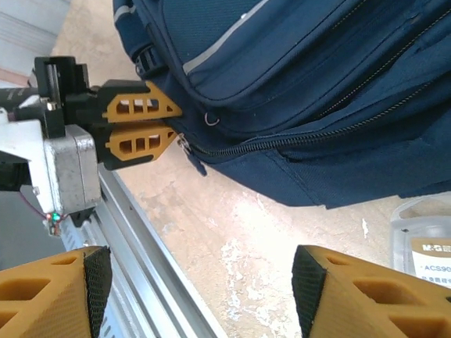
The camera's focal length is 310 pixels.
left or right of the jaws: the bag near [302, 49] right
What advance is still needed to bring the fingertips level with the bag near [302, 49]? ~0.104 meters
